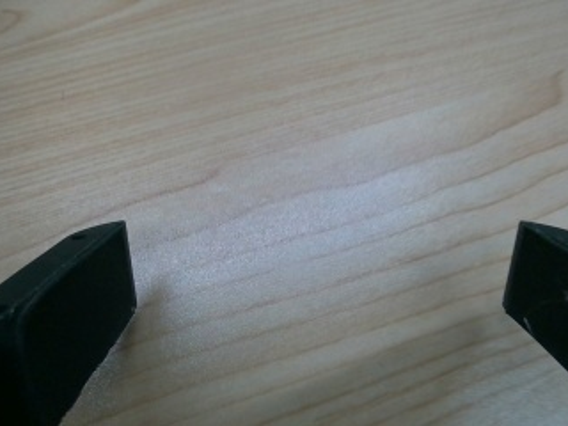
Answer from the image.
> At what distance from the camera does point x=283, y=89 appear?
(A) 29 mm
(B) 136 mm
(C) 62 mm
(B) 136 mm
> Tell me if point x=208, y=167 is nearer to the camera than 67 mm.
(A) No
(B) Yes
(A) No
> If I drew a straight line from point x=208, y=167 to point x=267, y=135, how long would it be?
22 mm
